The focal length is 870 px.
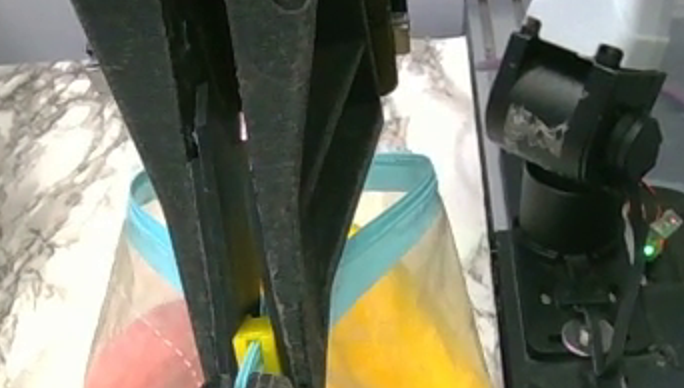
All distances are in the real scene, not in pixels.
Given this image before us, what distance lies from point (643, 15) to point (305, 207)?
33.5 cm

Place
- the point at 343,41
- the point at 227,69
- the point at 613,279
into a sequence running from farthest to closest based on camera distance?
the point at 613,279 > the point at 343,41 > the point at 227,69

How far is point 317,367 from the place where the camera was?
169 mm

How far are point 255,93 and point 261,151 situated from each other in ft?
0.034

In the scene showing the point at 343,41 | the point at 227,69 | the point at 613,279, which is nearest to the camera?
the point at 227,69

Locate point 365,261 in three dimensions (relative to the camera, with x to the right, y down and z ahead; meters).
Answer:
(0.005, 0.017, 0.215)

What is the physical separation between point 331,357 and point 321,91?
66mm

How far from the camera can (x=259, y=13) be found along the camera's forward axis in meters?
0.152

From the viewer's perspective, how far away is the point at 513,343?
514mm

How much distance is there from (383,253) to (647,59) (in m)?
0.296

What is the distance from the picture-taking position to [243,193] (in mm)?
169

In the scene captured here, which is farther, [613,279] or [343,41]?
[613,279]

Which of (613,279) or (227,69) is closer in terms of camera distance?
(227,69)

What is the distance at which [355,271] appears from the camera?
8.34 inches

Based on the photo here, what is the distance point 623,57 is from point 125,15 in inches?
13.77

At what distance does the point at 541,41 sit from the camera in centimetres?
47.8

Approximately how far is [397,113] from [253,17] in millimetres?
551

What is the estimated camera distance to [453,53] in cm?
75.5

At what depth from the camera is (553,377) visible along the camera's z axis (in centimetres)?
49.5

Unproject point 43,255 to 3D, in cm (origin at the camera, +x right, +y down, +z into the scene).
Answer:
(-21.4, 4.3, 60.4)

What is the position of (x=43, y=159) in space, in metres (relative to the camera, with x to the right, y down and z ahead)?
(-0.241, -0.028, 0.690)

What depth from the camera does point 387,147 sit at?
0.665 meters
